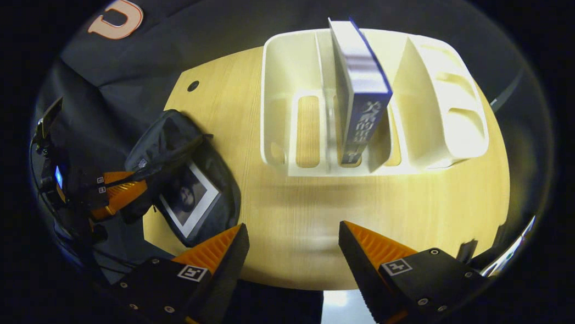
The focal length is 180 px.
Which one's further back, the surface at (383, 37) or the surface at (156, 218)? The surface at (156, 218).
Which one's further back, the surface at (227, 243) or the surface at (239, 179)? The surface at (239, 179).
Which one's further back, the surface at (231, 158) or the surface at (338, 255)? The surface at (231, 158).
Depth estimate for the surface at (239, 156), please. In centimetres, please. ~39.2cm.
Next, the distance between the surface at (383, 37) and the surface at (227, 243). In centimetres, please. ~36.7cm.
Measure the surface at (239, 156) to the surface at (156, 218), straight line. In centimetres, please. ~39.0cm.
